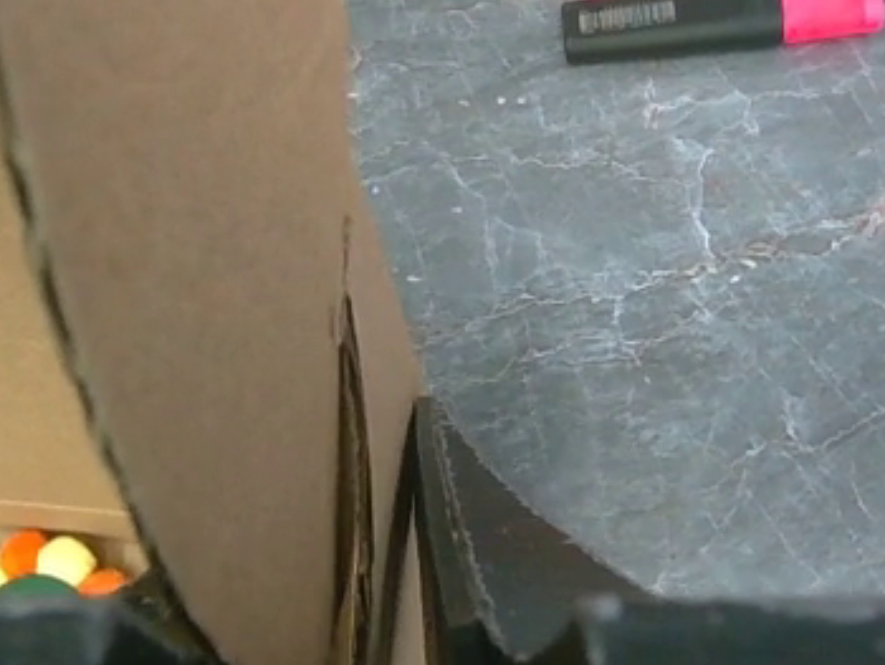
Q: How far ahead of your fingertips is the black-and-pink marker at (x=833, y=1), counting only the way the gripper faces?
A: The black-and-pink marker: 20.1 cm.
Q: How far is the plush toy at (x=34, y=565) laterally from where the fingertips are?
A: Probably 11.0 cm to the left.
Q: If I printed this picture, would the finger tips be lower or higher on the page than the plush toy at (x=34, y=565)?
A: The finger tips are higher in the picture.
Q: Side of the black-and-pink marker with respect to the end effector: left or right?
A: Right.
